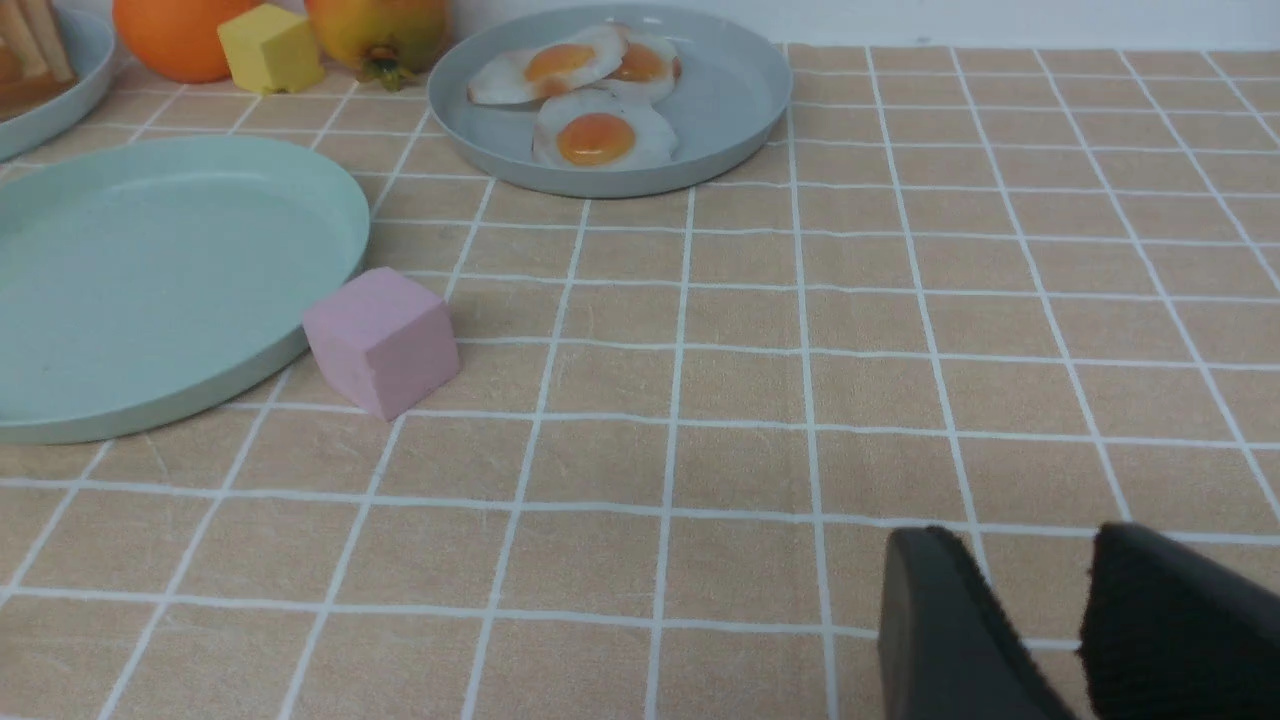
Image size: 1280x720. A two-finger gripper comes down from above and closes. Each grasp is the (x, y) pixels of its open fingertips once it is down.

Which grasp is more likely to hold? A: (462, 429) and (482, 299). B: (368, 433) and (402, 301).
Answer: B

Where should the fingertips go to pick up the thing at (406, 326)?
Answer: [[293, 409], [469, 317]]

